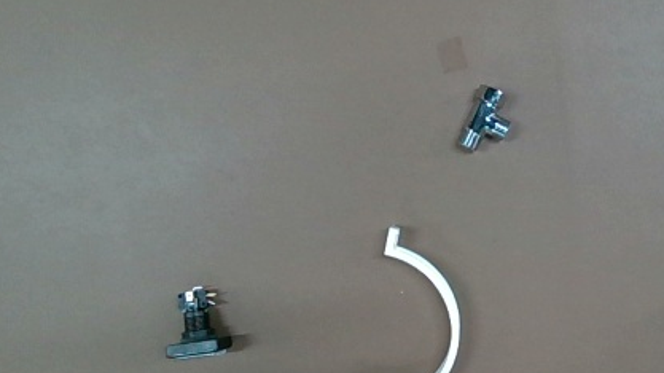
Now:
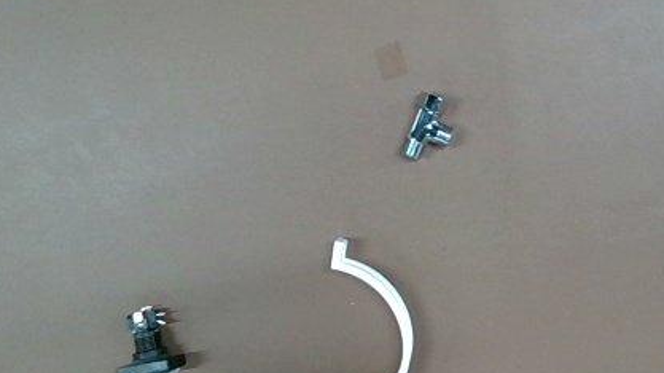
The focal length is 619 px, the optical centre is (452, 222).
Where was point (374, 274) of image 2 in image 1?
[426, 263]
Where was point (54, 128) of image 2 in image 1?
[120, 107]
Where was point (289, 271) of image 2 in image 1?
[341, 257]
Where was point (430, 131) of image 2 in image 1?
[488, 123]
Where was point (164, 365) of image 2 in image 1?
[213, 345]
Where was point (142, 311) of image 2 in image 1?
[193, 291]
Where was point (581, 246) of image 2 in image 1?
[630, 243]
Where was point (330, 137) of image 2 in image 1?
[389, 127]
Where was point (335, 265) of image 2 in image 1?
[387, 252]
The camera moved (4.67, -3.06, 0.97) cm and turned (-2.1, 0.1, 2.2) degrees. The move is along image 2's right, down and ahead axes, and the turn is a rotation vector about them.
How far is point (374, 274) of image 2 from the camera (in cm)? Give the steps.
Match in image 1: (426, 263)
Lens distortion: small
Without the rotation = (426, 263) rotated by (2.1, -0.1, -2.2) degrees = (426, 241)
Parallax in x = 426 - 374 = 52 px
Pixels from centre = 426 - 452 = -26 px
Depth = (focal length · move right - pixels from centre · move ahead) / parallax = (619 · 4.67 - (-26) · 0.97) / 52 = (2890.73 - (-25.22)) / 52 = 2915.95 / 52 = 56.1 cm
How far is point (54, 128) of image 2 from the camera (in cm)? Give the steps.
Match in image 1: (120, 107)
Lens distortion: small
Without the rotation = (120, 107) rotated by (2.1, -0.1, -2.2) degrees = (112, 96)
Parallax in x = 112 - 54 = 58 px
Pixels from centre = 112 - 452 = -340 px
Depth = (focal length · move right - pixels from centre · move ahead) / parallax = (619 · 4.67 - (-340) · 0.97) / 58 = (2890.73 - (-329.8)) / 58 = 3220.53 / 58 = 55.5 cm
